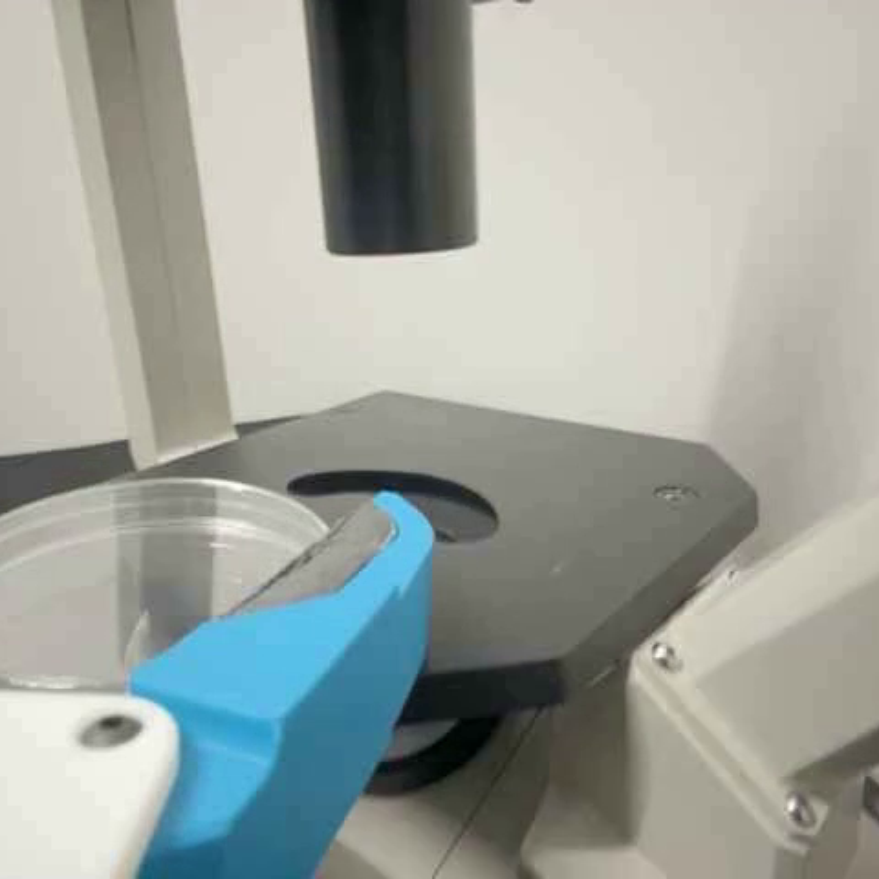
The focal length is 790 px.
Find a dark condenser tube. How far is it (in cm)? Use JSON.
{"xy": [389, 119], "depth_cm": 22.2}
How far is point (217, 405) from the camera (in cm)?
37.9
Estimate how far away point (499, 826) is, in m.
0.247
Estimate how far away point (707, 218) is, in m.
0.416
